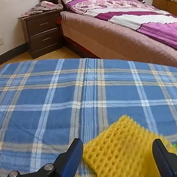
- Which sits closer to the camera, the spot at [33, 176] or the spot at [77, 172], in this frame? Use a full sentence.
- Of the spot at [33, 176] and the spot at [77, 172], the lower depth value goes to the spot at [33, 176].
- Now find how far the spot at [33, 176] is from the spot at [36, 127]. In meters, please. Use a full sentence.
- The actual distance between the spot at [36, 127] and the spot at [33, 176] is close to 0.10 m.
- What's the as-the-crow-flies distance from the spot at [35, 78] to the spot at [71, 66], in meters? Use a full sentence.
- Measured point to point, the spot at [35, 78] and the spot at [71, 66] are 0.08 m apart.
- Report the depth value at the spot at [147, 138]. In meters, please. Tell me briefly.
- The depth of the spot at [147, 138] is 0.12 m.
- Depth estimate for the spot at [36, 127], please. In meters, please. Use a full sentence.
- From where the picture was taken, the spot at [36, 127] is about 0.17 m away.
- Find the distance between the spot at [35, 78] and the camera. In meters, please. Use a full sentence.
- The spot at [35, 78] appears at a camera distance of 0.24 m.
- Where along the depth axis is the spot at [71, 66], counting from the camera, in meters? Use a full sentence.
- In camera coordinates, the spot at [71, 66] has a depth of 0.27 m.
